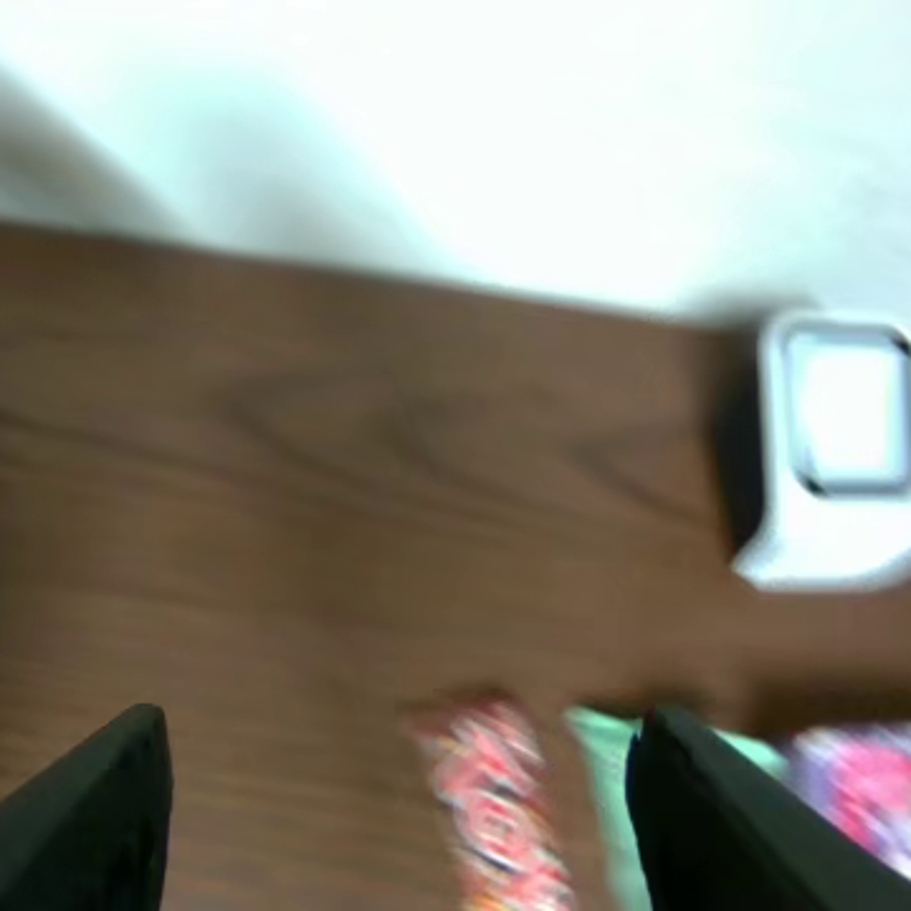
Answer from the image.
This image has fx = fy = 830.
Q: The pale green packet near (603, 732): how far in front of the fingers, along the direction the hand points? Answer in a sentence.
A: The remaining forward travel before the fingers are even with the pale green packet near (603, 732) is 22.1 cm.
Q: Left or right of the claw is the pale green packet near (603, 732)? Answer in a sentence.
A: With respect to the fingers, the pale green packet near (603, 732) is located on the right.
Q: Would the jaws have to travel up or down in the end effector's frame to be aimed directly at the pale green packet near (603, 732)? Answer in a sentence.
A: To aim directly at the pale green packet near (603, 732), the end effector must shift, in its own frame, down.
